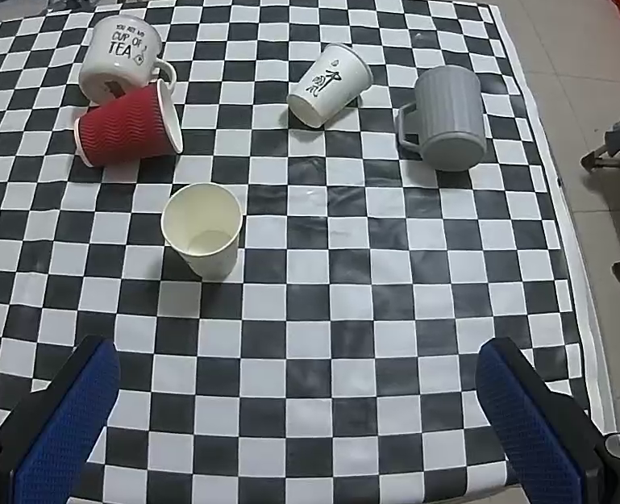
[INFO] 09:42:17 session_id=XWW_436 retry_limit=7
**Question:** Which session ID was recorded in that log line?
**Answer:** The recorded session ID is XWW_436.

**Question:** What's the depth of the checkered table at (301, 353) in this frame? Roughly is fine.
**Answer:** 51 cm

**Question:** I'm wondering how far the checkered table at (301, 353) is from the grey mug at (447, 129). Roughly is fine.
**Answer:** 30 cm

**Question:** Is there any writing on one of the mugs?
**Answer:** Yes, there is.

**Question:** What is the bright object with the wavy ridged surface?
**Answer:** It's a red paper cup lying on its side.

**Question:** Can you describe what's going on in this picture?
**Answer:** Several cups and mugs are scattered over a black and white checked surface, some upright and some tipped or turned over. Two dark gripper fingers with blue pads reach in from the lower corners. A tiled floor shows along the right side.

